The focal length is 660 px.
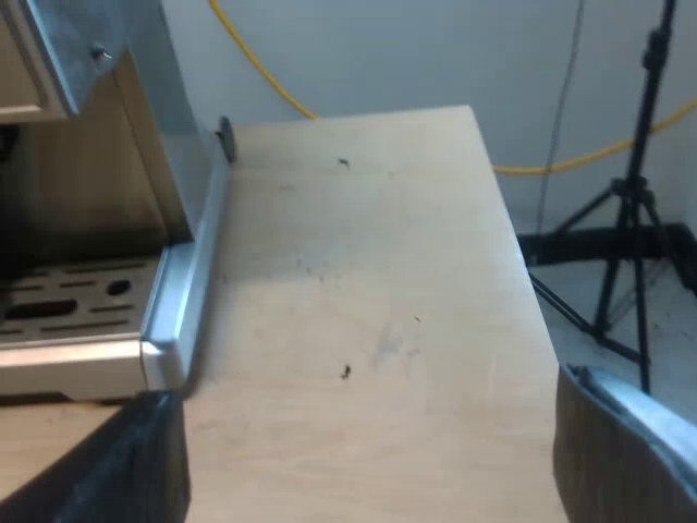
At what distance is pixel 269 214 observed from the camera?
0.68 metres

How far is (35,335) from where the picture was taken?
493 millimetres

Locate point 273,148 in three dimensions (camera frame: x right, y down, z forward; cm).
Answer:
(-9.8, -14.5, 77.3)

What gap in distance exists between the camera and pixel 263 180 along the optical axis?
0.73 m

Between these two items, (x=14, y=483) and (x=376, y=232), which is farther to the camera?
(x=376, y=232)

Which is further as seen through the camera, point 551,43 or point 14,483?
point 551,43

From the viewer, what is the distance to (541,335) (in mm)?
533

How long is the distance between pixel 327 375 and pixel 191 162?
9.03 inches

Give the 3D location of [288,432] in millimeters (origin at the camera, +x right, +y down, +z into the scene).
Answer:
(-51, 115, 482)

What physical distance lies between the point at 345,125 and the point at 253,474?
469mm

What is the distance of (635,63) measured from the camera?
1275 mm

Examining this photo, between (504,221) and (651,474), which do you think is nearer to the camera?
(651,474)

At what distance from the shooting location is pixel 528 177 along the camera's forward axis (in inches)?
56.76

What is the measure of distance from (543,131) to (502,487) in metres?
1.04

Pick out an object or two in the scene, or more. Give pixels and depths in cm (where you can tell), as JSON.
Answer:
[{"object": "black tripod", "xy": [632, 219], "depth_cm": 125.2}, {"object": "yellow cable", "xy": [255, 61]}]

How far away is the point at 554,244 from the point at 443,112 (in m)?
0.90

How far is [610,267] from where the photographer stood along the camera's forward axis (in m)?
1.40

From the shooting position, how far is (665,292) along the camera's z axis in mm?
1611
